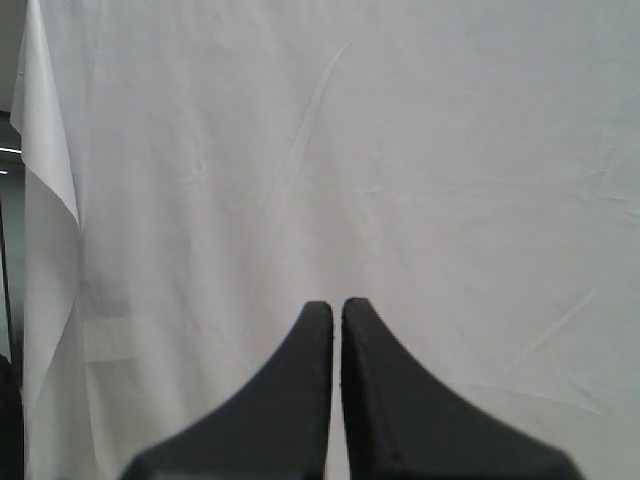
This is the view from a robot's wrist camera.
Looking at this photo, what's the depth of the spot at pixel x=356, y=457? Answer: 96 mm
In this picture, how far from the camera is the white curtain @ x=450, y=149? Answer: 690 mm
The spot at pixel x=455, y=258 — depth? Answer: 683 mm
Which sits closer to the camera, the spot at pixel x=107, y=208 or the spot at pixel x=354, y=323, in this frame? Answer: The spot at pixel x=354, y=323
